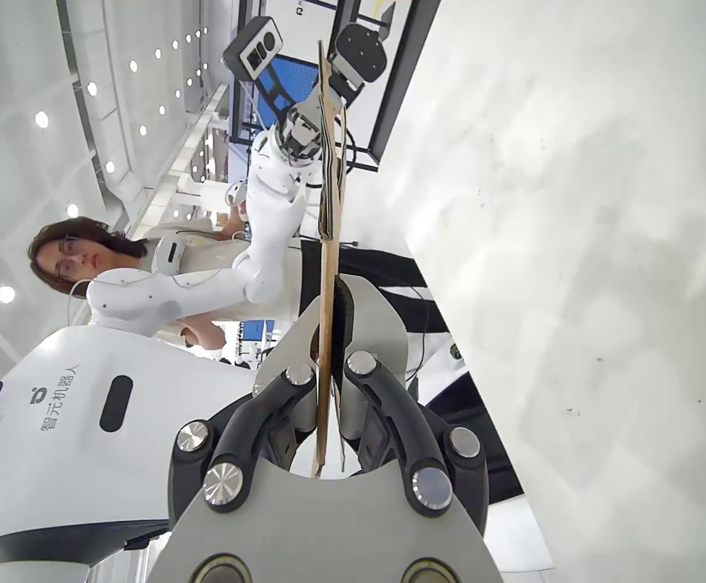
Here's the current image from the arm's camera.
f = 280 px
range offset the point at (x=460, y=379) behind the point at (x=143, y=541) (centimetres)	45.8
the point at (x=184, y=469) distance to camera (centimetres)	6.2
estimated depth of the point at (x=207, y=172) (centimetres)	522.9
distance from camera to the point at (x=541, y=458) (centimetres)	28.1
